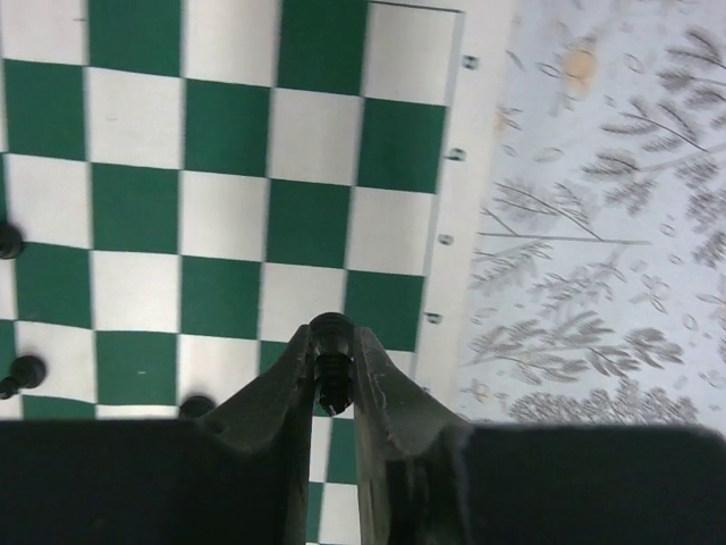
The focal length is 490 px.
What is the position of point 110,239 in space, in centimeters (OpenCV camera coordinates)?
(-11.0, -1.5, 20.8)

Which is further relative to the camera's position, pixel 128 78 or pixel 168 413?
pixel 168 413

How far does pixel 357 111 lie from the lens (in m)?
0.207

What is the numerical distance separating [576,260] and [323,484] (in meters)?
0.165

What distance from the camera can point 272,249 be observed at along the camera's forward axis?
0.216 m

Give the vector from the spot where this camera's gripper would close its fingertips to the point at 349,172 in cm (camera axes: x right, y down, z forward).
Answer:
(0.3, -6.3, 6.3)

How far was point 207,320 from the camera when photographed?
22.1 centimetres

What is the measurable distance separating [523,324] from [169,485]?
0.738 feet

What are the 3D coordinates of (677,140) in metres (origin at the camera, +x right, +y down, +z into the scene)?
(0.140, -0.059, 0.225)

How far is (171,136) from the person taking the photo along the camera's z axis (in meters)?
0.201

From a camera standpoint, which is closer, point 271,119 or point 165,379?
point 271,119

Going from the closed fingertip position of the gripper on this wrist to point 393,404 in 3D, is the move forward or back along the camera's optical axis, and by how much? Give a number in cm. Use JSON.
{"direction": "back", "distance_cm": 6.3}

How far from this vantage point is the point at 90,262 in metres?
0.209

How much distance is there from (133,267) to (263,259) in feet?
0.189

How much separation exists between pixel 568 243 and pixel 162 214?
0.601 ft

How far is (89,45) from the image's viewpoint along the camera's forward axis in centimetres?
19.0

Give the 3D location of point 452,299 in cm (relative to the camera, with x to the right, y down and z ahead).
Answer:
(4.1, 1.2, 23.0)

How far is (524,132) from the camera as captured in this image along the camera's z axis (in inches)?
8.55

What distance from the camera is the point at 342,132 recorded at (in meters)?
0.208

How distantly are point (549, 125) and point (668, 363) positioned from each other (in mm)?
135

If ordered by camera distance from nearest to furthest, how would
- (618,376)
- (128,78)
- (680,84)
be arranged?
1. (128,78)
2. (680,84)
3. (618,376)

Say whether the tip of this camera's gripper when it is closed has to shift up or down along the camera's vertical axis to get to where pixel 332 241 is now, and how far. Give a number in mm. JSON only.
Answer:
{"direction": "up", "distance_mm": 34}

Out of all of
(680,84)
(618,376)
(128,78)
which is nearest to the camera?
(128,78)

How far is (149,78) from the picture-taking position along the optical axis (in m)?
0.195

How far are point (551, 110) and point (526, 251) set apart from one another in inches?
2.44

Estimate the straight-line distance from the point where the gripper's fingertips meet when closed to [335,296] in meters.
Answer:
0.076

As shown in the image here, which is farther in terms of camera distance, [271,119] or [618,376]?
[618,376]
